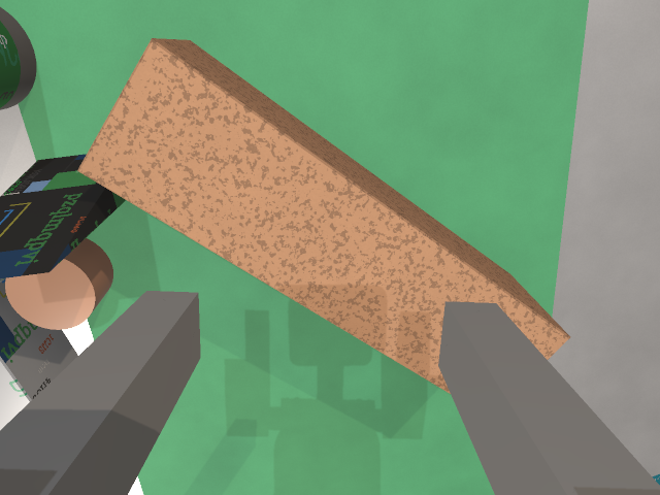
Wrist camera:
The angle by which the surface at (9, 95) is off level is 89 degrees.
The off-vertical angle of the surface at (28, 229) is 11 degrees.
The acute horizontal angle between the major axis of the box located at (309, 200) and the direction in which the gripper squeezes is 34 degrees.
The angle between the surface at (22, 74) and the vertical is 1 degree.
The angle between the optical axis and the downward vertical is 23 degrees.
